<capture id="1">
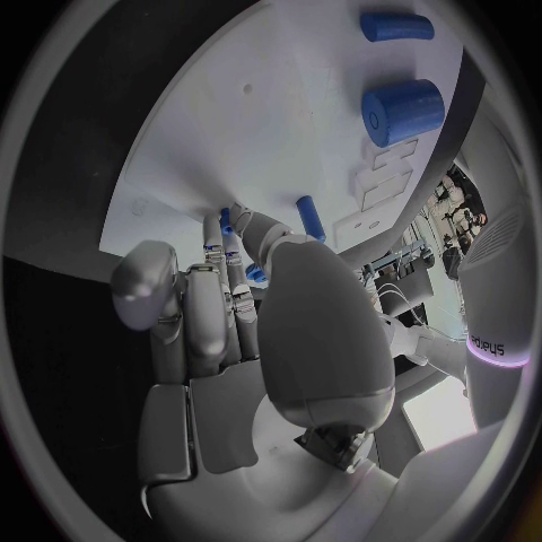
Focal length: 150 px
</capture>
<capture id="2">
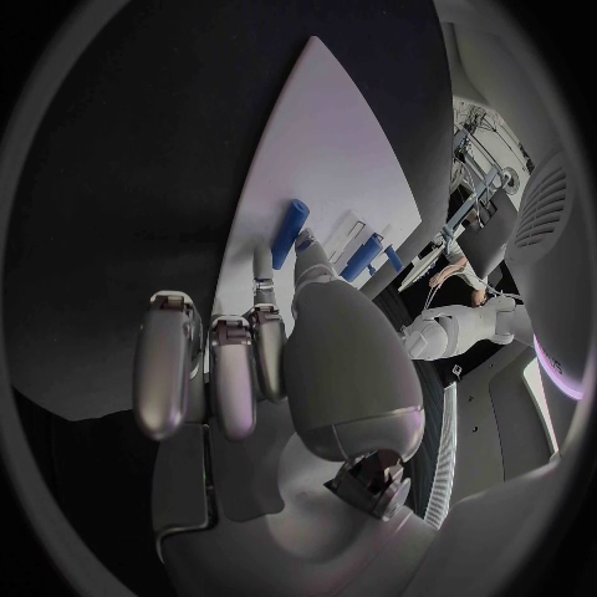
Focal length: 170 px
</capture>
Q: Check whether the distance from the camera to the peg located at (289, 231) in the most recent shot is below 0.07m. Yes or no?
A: no
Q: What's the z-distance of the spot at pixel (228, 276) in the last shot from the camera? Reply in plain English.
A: About 0.137m from the camera.
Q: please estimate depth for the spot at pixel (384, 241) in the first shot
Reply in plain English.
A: Looks like 0.396m.
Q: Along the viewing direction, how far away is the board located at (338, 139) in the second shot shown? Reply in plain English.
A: Somewhere near 0.090m.
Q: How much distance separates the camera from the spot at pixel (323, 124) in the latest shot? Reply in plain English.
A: Roughly 0.079m from the viewpoint.
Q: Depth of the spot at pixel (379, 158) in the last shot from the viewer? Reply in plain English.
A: It's roughly 0.118m from the lens.
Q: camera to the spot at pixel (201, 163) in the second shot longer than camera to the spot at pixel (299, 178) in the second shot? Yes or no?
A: no
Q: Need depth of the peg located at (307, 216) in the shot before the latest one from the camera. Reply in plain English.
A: The camera is 0.131m from the peg located at (307, 216) in the shot before the latest one.
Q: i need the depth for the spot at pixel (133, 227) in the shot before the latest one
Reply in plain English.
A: The spot at pixel (133, 227) in the shot before the latest one sits about 0.115m away.
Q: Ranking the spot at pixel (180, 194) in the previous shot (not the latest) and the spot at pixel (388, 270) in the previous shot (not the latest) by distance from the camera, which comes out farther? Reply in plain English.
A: The spot at pixel (388, 270) in the previous shot (not the latest) is further.
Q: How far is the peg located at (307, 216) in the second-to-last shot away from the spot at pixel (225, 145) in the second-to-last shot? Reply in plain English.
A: Around 0.084m.
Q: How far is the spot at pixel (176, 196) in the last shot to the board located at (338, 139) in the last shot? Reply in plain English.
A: Estimated: 0.103m.
